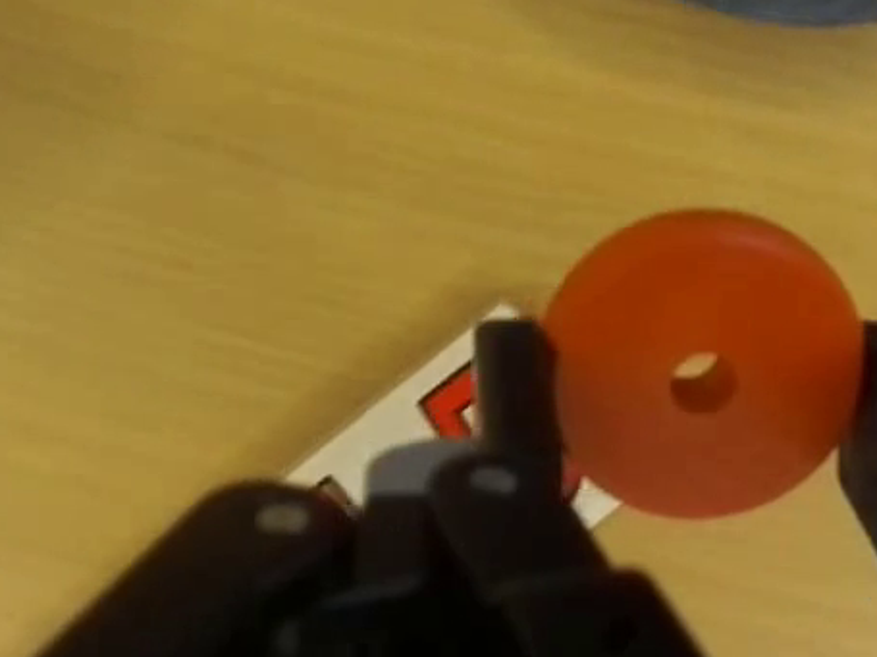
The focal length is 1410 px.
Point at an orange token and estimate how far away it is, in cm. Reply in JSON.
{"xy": [700, 320], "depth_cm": 16.2}
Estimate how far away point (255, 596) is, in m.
0.108
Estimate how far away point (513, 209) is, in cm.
32.0
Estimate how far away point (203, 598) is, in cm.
10.7
